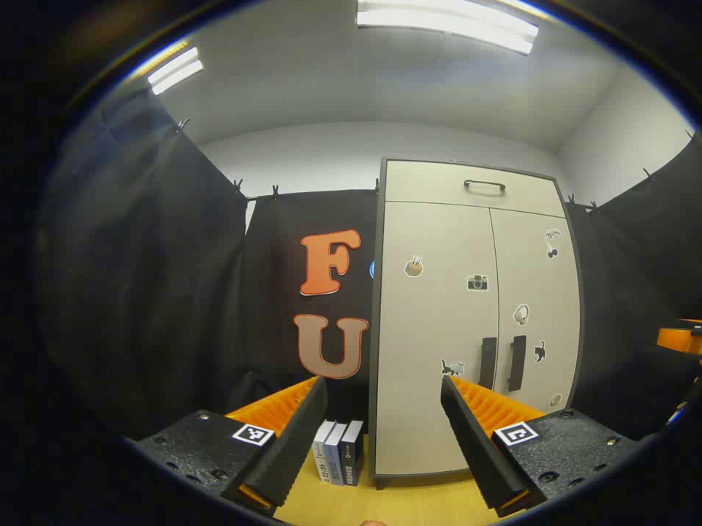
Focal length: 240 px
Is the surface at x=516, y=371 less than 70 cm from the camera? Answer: yes
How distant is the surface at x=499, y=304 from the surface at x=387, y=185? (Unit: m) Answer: approximately 0.414 m
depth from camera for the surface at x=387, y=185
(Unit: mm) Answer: approximately 546 mm
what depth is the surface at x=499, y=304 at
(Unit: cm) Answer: approximately 41.5 cm
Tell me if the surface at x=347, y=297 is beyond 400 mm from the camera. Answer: yes
